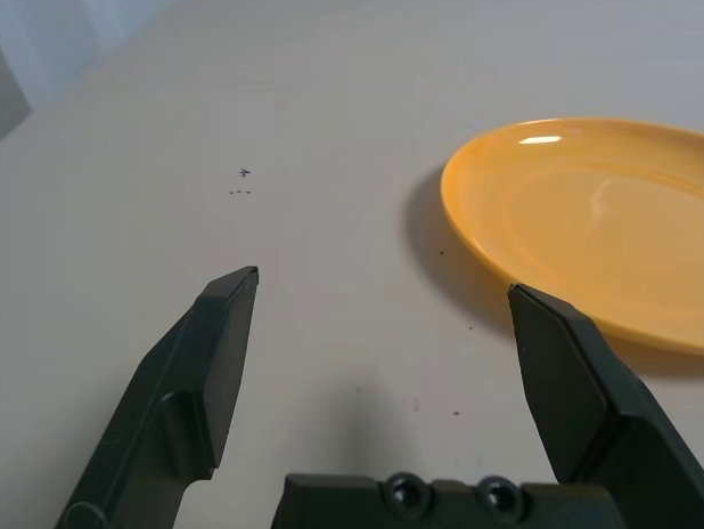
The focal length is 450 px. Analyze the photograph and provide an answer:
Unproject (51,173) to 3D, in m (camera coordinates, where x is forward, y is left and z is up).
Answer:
(0.304, 0.205, 0.062)

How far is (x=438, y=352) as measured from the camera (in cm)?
17.7

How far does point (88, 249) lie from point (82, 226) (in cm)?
2.6

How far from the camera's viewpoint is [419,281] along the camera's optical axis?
0.681ft

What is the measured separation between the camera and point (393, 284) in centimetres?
20.7

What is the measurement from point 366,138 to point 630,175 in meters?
0.16

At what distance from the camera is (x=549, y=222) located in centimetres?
22.5

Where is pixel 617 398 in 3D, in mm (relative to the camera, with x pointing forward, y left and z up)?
(79, -47, -24)

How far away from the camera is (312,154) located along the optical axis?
11.81 inches

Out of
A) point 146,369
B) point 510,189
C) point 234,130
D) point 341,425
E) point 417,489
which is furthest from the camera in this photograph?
point 234,130

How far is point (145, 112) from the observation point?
36.7cm

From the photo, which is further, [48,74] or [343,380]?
[48,74]

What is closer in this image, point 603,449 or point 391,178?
point 603,449

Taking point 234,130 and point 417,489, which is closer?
point 417,489

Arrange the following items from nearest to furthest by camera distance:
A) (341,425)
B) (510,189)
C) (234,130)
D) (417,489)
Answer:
1. (417,489)
2. (341,425)
3. (510,189)
4. (234,130)

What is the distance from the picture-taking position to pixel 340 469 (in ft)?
0.47

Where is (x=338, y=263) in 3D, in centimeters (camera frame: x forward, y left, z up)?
(22.1, 0.6, 0.0)

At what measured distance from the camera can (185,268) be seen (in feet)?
0.74

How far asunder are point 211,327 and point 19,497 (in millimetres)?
115

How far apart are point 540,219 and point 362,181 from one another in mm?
102

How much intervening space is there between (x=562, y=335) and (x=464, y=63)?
36.2 cm

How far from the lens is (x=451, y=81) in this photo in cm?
37.2

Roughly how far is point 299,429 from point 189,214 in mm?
154
